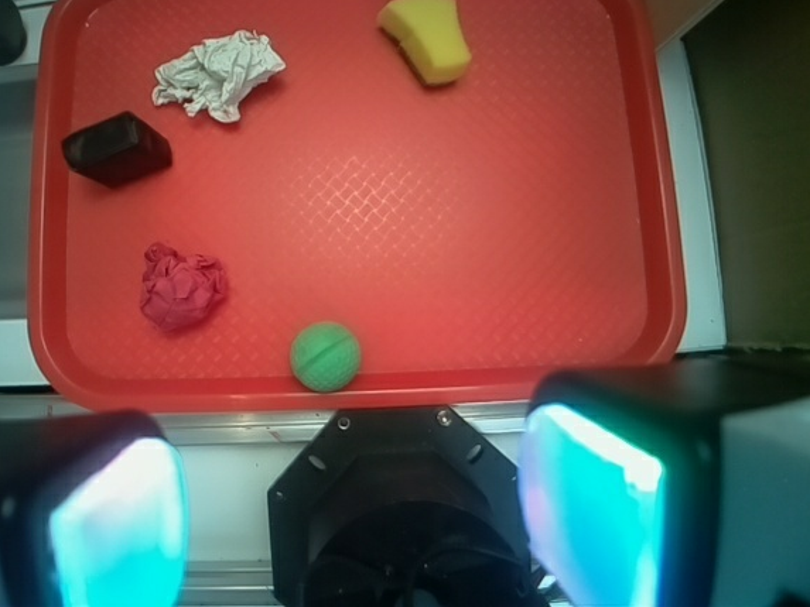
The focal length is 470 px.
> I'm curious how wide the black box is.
About 5 cm.
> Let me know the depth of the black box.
The camera is 26 cm from the black box.
